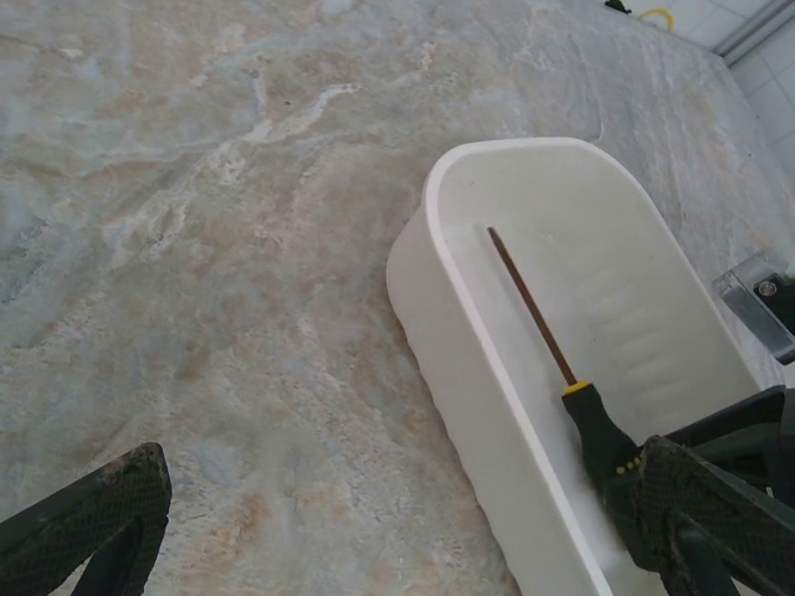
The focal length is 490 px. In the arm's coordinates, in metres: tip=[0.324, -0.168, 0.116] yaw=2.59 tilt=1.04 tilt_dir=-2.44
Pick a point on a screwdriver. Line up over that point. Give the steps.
Screwdriver: at (547, 337)
Going straight down, the gripper lands at: (262, 507)
Offset right in the image ≈ 0.140 m
Offset up in the image ≈ 0.090 m
Image right, in the arm's axes = (cos(yaw), sin(yaw)) = (cos(2.59), sin(2.59)) = (-0.852, 0.524)
Image up, in the arm's axes = (-sin(yaw), cos(yaw)) = (-0.524, -0.852)
Move = offset right × image right + offset up × image up = 0.140 × (-0.852, 0.524) + 0.090 × (-0.524, -0.852) = (-0.166, -0.003) m
Target = tip + move = (0.324, -0.168) + (-0.166, -0.003) = (0.158, -0.171) m
Length of the move = √((-0.166)² + (-0.003)²) = 0.166 m
Already lined up (within 0.02 m)? 0.166 ≥ 0.02, so no
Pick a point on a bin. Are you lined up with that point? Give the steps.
Bin: at (435, 286)
Going straight down, the gripper lands at: (262, 507)
Offset right in the image ≈ 0.045 m
Offset up in the image ≈ 0.079 m
Image right, in the arm's axes = (cos(yaw), sin(yaw)) = (cos(2.59), sin(2.59)) = (-0.852, 0.524)
Image up, in the arm's axes = (-sin(yaw), cos(yaw)) = (-0.524, -0.852)
Move = offset right × image right + offset up × image up = 0.045 × (-0.852, 0.524) + 0.079 × (-0.524, -0.852) = (-0.080, -0.044) m
Target = tip + move = (0.324, -0.168) + (-0.080, -0.044) = (0.244, -0.212) m
Length of the move = √((-0.080)² + (-0.044)²) = 0.091 m
Lined up (within 0.02 m)? 0.091 ≥ 0.02, so no
